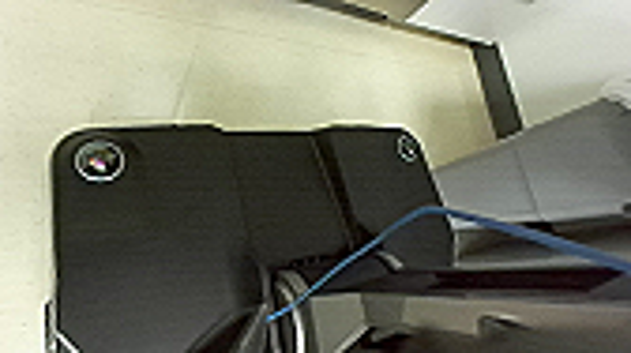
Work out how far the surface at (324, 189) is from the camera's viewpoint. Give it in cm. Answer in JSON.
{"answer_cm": 61.5}

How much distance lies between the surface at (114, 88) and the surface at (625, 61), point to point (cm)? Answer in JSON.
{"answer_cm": 142.7}

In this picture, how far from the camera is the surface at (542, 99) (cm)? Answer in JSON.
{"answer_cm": 124.3}

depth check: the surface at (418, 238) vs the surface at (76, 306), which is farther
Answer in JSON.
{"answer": "surface at (418, 238)"}

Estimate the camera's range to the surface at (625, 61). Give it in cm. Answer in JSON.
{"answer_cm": 104.3}

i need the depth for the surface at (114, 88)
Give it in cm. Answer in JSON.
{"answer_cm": 74.0}

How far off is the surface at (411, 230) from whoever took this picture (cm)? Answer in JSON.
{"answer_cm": 63.0}

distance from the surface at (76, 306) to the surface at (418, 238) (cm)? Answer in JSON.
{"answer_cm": 52.6}

